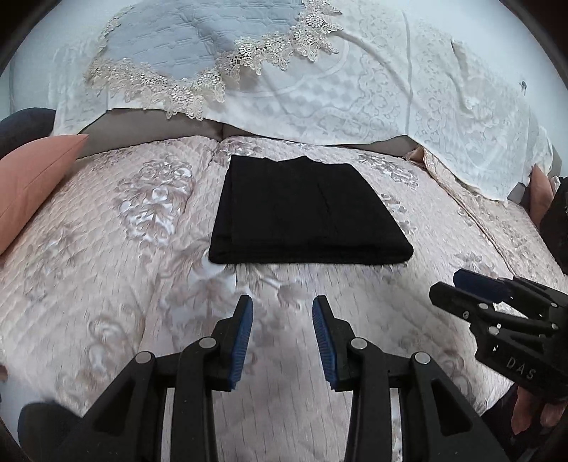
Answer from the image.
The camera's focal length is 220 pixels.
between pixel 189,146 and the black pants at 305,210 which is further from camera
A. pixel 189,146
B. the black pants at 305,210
A
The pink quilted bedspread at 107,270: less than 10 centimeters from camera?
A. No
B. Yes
A
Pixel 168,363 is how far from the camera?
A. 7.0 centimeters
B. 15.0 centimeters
A
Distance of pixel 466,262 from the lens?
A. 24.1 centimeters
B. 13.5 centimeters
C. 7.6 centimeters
A
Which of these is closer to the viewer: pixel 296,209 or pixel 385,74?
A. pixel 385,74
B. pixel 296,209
B
